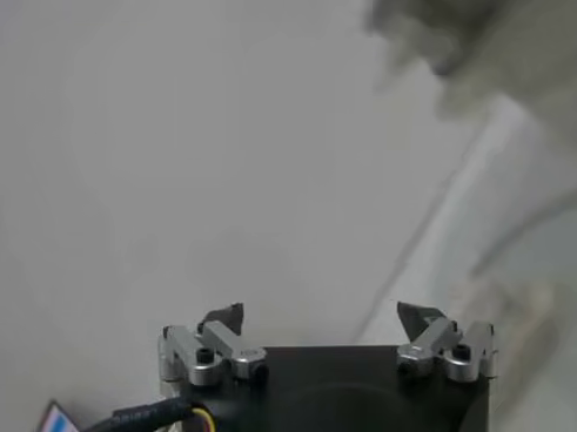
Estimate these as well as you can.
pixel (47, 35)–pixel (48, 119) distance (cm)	13.2
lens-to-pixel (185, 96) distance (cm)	63.2
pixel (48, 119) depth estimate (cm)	65.8
